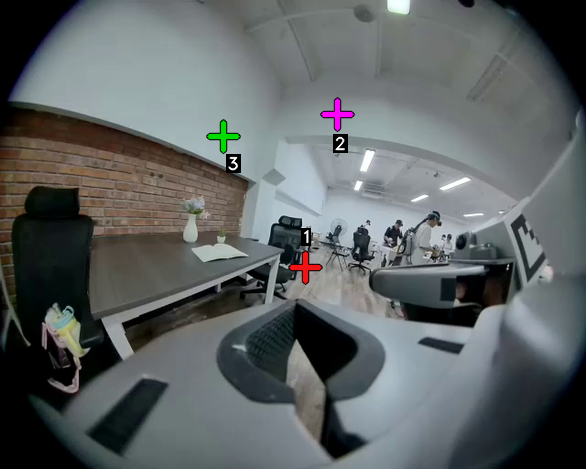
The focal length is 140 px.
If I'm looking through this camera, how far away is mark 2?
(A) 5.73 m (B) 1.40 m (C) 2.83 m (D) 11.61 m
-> (B) 1.40 m
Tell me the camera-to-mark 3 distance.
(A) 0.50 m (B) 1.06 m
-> (B) 1.06 m
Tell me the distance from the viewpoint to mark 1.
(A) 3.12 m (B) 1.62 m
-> (A) 3.12 m
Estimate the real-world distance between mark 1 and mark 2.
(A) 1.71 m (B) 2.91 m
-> (B) 2.91 m
